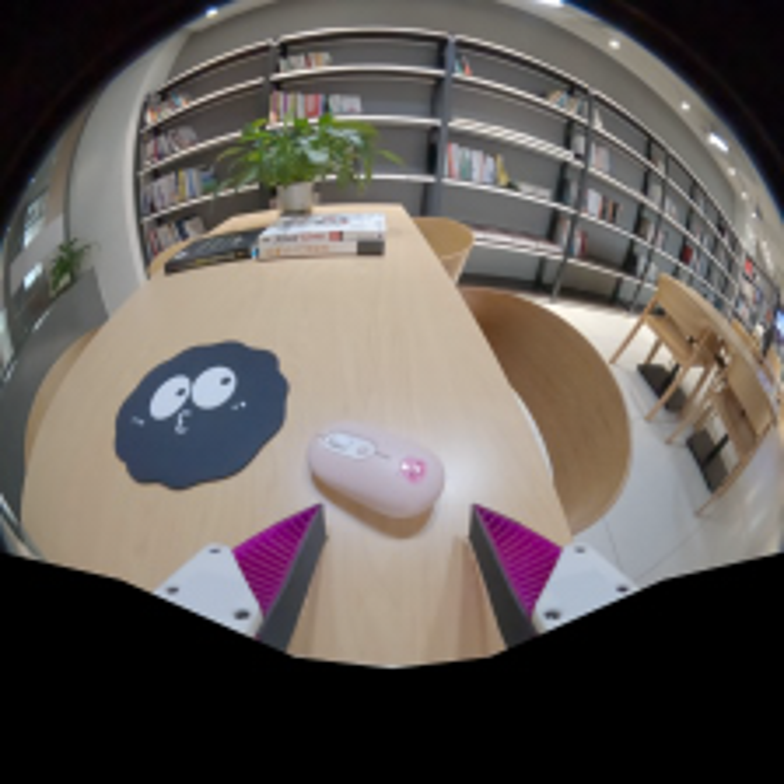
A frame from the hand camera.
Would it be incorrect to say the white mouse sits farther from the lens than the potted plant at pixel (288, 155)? Yes
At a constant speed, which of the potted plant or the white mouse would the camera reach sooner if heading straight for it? The white mouse
